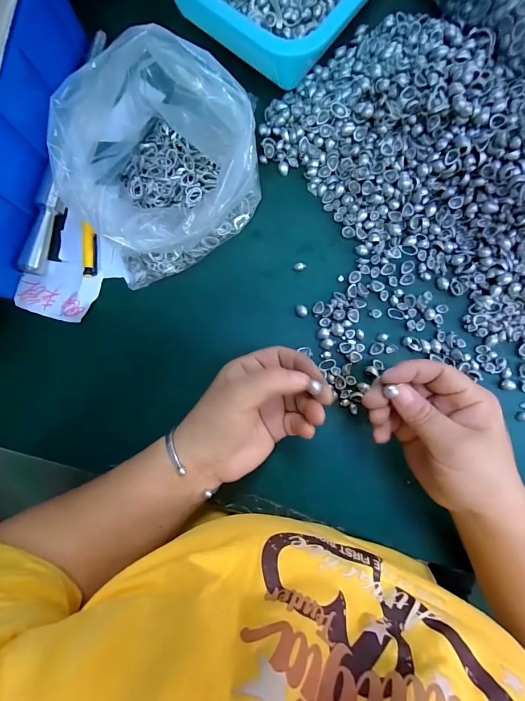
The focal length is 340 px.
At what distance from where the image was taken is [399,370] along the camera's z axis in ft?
0.778

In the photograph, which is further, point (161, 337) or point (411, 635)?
point (161, 337)

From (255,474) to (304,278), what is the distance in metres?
0.182

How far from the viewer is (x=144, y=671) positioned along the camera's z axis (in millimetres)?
126

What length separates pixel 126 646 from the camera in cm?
13.5

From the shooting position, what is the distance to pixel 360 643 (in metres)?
0.172

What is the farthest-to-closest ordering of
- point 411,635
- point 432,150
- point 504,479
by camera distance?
point 432,150, point 504,479, point 411,635

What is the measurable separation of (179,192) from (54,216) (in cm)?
11.9

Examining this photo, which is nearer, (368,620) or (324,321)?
(368,620)

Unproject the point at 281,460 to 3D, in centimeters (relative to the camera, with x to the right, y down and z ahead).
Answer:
(1.7, 9.9, 31.1)

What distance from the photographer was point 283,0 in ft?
1.054

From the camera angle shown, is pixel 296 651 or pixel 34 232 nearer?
pixel 296 651

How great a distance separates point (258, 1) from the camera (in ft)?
1.055

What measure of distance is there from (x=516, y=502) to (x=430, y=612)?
87 mm

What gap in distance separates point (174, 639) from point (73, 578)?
0.132 metres

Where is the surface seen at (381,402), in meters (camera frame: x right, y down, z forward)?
(0.082, 0.036, 0.239)

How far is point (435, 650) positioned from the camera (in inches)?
6.86

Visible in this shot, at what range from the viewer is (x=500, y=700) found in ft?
0.539

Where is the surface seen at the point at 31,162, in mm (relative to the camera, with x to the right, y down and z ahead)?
(-198, -161, 296)

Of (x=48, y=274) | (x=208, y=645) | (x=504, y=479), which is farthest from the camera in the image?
(x=48, y=274)

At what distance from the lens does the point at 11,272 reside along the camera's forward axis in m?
0.306

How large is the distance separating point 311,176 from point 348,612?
32.7cm
